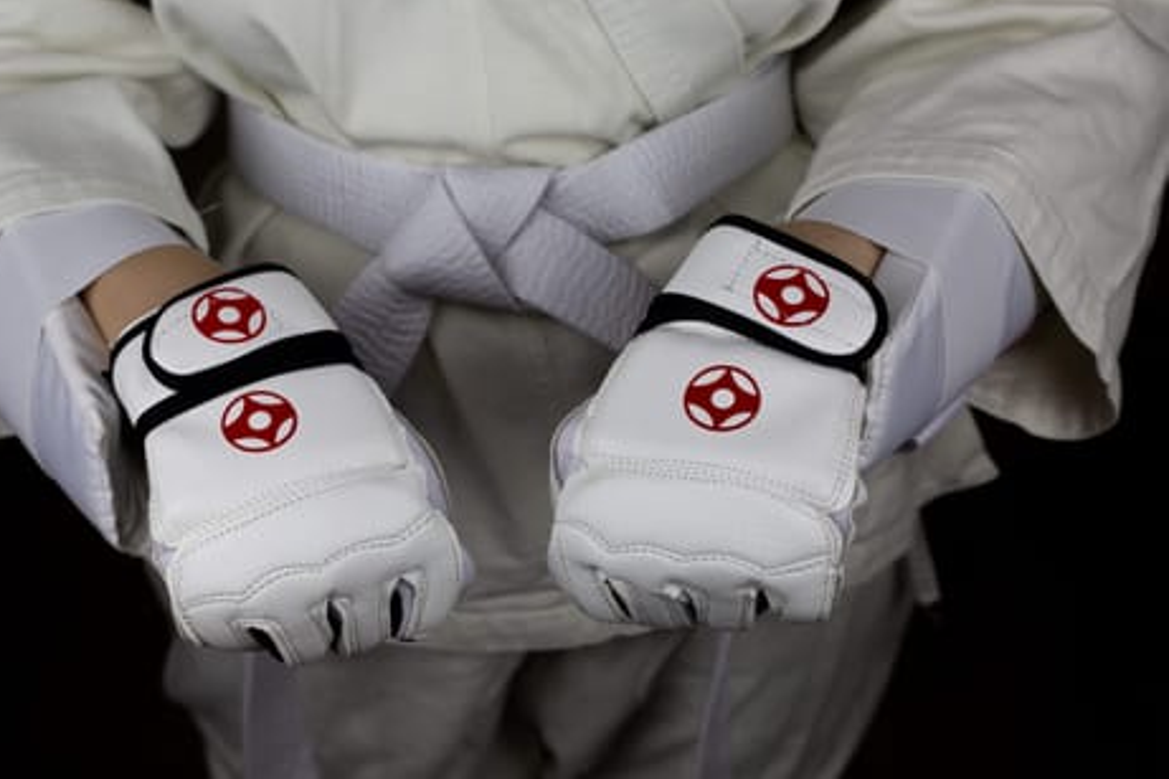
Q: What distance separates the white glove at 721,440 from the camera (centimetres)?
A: Somewhere near 127.6cm.
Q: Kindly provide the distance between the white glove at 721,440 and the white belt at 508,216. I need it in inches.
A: About 8.8in, straight-line.
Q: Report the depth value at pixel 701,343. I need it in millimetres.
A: About 1304mm.
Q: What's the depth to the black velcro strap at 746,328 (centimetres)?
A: Maybe 130.3cm.
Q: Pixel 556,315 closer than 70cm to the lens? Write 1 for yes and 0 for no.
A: 0
